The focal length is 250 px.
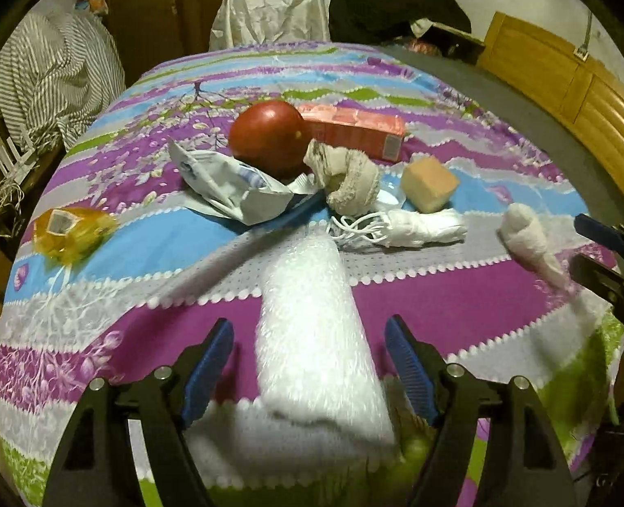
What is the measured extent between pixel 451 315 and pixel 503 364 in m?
0.054

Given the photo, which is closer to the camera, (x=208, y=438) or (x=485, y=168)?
(x=208, y=438)

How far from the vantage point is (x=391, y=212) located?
6.69 inches

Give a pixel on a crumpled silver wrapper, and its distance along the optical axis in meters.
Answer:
[230,181], 0.170 meters

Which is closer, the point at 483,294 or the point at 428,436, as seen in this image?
the point at 428,436

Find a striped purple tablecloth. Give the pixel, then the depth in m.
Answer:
(430, 291), 0.152 m

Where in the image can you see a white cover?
(271, 14)

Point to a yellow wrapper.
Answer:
(69, 230)

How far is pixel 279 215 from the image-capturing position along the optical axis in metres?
0.173

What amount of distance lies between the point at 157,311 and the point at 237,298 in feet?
0.162

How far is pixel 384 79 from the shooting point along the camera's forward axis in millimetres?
446

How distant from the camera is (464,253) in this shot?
0.570 ft

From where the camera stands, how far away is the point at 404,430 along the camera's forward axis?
0.323 ft

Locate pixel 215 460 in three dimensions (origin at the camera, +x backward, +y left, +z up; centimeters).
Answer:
(-8.6, 4.8, -10.3)

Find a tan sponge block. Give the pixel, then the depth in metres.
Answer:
(428, 185), 0.179 metres

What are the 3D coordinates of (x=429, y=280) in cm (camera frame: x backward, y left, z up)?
(-15.8, -8.0, -1.8)

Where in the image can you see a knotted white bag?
[410, 228]

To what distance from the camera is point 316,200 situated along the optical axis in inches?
7.50

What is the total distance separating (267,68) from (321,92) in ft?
0.749

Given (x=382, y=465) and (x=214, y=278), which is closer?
(x=382, y=465)

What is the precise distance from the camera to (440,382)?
0.068 metres

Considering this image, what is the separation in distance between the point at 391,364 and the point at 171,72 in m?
0.894

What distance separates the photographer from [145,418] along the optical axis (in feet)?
0.154
